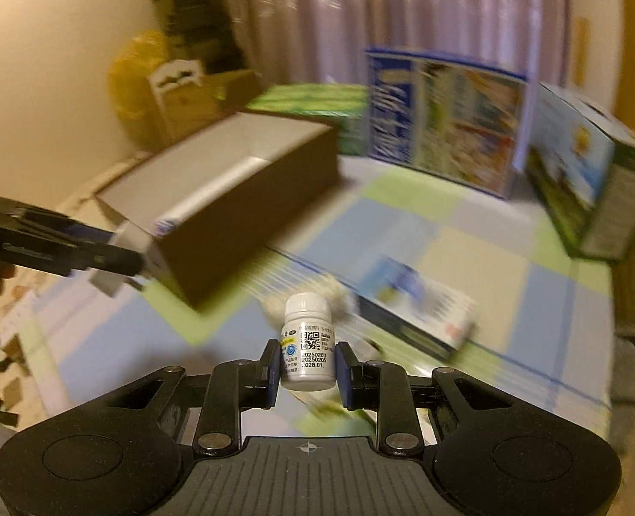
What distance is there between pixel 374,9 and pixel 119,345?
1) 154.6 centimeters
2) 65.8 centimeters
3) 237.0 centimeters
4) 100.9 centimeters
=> 1
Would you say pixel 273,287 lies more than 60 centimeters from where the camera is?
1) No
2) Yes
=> 1
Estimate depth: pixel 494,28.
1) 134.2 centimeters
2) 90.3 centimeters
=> 2
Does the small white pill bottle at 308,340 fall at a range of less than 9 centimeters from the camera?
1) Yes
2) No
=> 2
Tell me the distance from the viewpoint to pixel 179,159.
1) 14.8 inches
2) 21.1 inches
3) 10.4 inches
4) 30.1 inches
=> 2
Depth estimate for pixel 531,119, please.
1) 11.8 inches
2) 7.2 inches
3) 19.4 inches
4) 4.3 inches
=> 3
